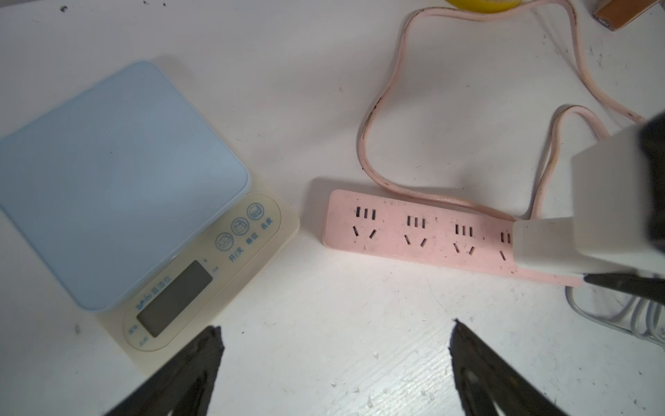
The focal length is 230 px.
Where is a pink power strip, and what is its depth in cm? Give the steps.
Location: (375, 226)
Edge pixels: (451, 267), (460, 212)
Size in the image = sqrt((460 - 451)^2 + (267 - 212)^2) = 56 px
True size: about 4.4 cm
Distance from the camera = focal length * true size / size in the image = 230 * 4.4 / 56 = 18.1 cm
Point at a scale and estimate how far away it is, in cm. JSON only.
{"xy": [146, 215], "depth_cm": 15.4}
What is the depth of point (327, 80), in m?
0.237
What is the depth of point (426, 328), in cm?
19.9
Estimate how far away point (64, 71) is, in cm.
19.8
